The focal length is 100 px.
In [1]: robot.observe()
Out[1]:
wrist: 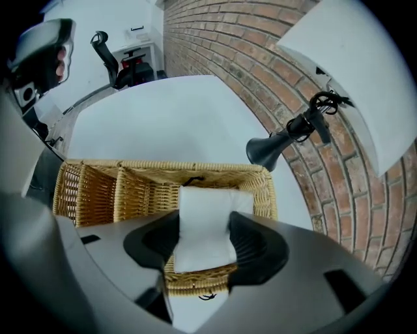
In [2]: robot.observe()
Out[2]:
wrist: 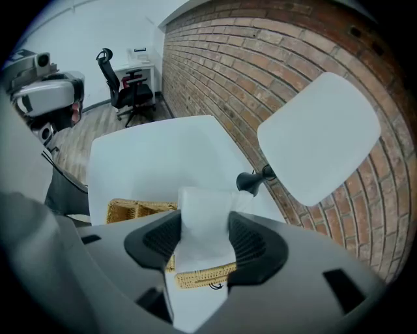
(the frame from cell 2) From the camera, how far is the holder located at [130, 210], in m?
From the lens, the holder located at [130, 210] is about 0.211 meters away.

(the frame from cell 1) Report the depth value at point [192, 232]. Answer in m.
The camera sees point [192, 232] at a depth of 0.090 meters.

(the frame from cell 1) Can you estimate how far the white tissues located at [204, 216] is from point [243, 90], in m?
A straight line from point [243, 90] to the white tissues located at [204, 216] would be 0.490 meters long.

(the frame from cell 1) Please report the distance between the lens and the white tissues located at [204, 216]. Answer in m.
Seen from the camera, the white tissues located at [204, 216] lies at a depth of 0.094 meters.

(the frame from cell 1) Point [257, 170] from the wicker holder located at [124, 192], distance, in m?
The vector from point [257, 170] to the wicker holder located at [124, 192] has a length of 0.164 meters.

